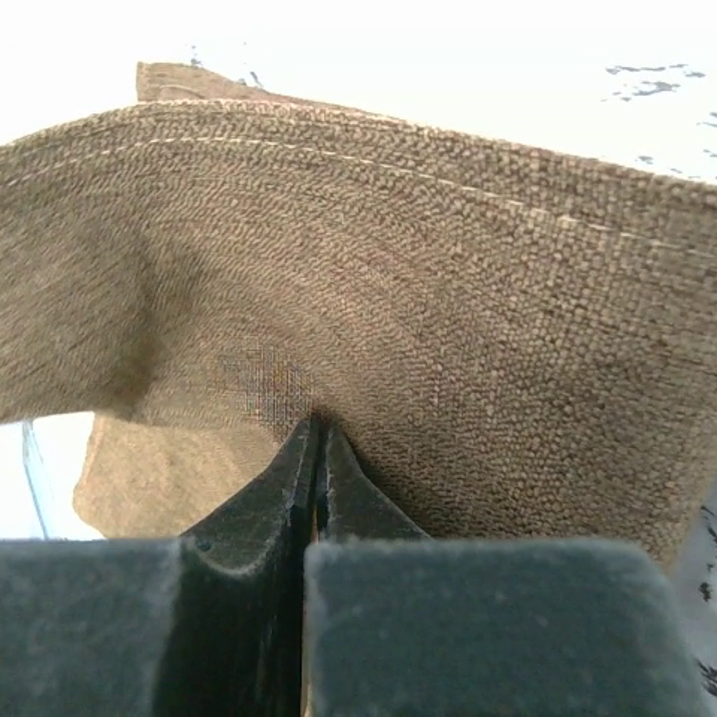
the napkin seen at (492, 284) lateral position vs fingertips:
2.8 centimetres right.
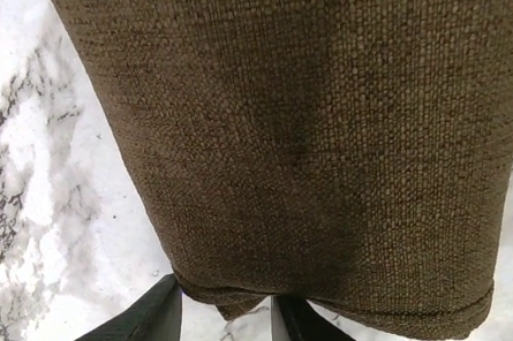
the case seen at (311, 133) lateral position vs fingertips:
1.9 centimetres right.
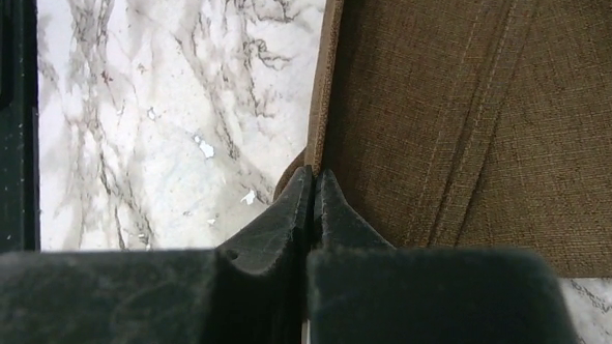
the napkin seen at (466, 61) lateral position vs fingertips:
6.1 centimetres right.
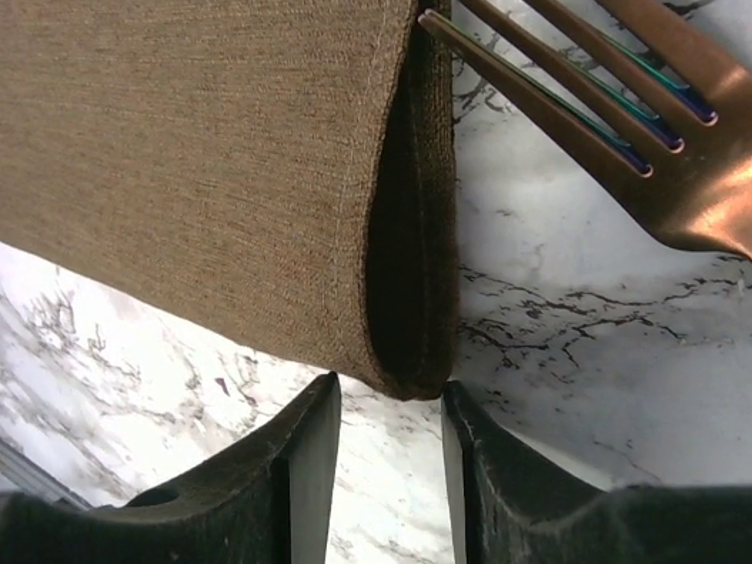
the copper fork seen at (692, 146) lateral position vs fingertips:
5.0 centimetres right.
